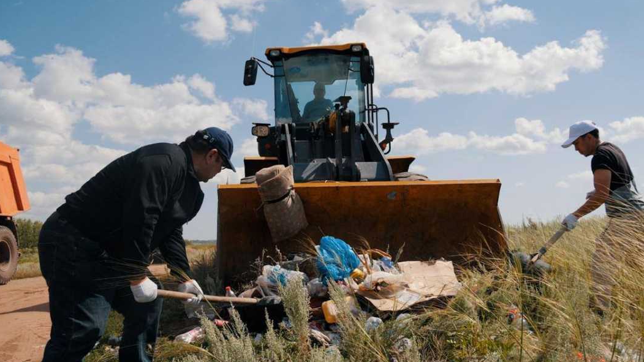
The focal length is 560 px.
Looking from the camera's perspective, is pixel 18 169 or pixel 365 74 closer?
pixel 365 74

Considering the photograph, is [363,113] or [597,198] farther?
[363,113]

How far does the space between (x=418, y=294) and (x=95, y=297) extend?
89.5 inches

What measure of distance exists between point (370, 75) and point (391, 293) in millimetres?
4519

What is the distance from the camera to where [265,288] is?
15.3 ft

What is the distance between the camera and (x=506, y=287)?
12.6ft

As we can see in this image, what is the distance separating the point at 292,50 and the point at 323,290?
16.4ft

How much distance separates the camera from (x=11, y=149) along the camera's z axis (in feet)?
40.2

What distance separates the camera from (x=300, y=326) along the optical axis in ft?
10.1

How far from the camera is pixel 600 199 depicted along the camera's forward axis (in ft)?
15.7

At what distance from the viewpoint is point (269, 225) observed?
5398 millimetres

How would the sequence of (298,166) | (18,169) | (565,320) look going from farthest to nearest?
(18,169) → (298,166) → (565,320)

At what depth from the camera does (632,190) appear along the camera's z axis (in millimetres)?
4767

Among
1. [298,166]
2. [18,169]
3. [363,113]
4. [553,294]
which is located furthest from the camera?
[18,169]

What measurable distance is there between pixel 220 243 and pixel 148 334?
1818 millimetres

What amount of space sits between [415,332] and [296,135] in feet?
16.8

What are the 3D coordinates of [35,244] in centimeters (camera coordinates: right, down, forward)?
(-996, 220, 1990)

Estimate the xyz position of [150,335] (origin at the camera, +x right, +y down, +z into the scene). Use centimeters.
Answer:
(-116, 105, 386)

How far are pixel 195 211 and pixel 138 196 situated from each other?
70cm

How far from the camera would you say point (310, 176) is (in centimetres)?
704

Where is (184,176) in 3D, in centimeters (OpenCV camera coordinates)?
(-80, -3, 330)

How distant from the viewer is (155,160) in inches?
122

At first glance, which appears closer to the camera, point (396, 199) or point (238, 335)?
point (238, 335)
